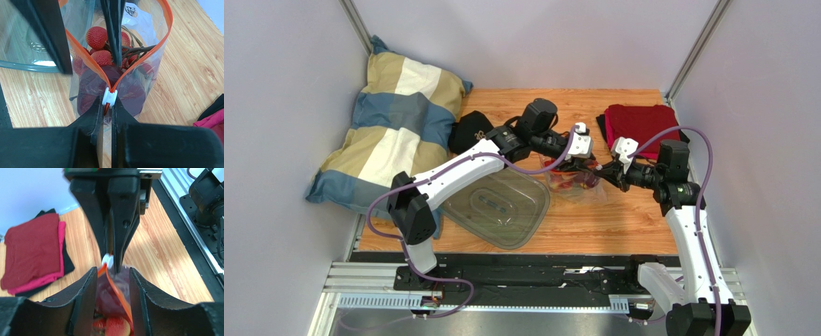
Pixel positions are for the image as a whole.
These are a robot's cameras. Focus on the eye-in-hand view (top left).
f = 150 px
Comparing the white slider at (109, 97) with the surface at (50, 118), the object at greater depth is the surface at (50, 118).
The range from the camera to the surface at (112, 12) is 3.1 inches.
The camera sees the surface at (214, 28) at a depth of 21.5 inches.
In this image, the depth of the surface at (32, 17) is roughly 2.9 inches.
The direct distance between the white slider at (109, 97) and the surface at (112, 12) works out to 2.3 inches.
